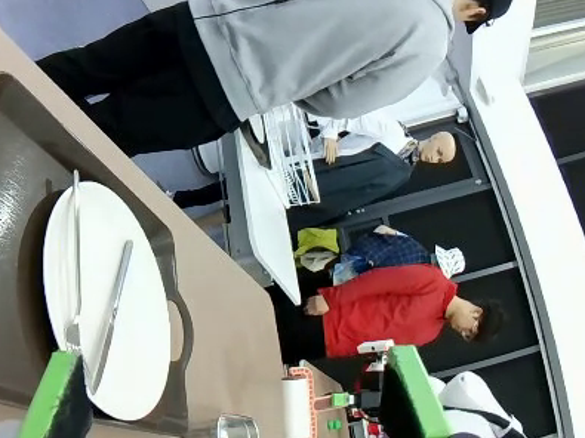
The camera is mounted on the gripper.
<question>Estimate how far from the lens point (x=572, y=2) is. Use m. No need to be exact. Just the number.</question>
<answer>3.5</answer>
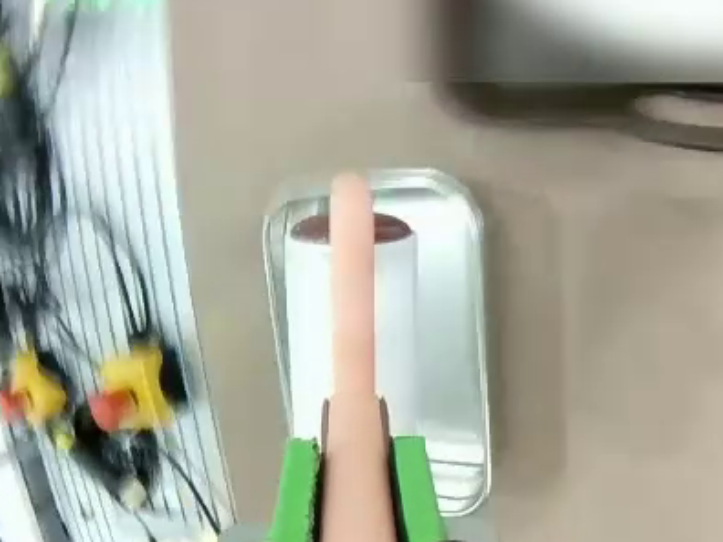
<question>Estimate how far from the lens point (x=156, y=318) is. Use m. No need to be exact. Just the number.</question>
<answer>0.7</answer>
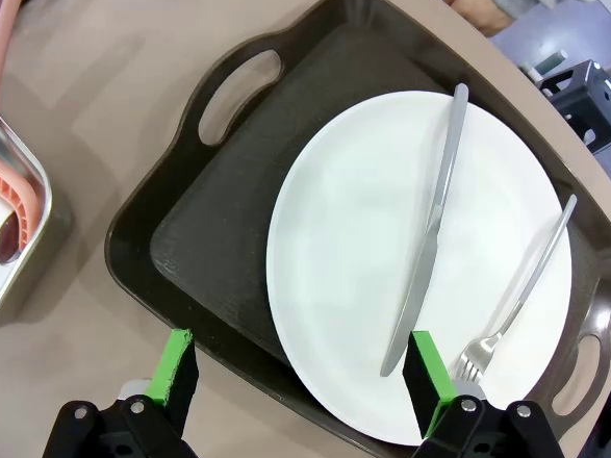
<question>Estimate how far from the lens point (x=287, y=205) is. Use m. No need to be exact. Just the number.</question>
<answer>0.2</answer>
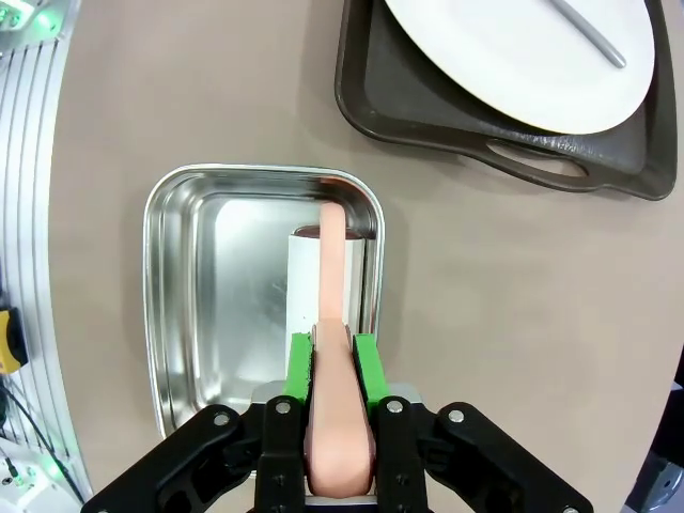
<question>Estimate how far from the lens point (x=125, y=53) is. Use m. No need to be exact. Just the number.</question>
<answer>0.2</answer>
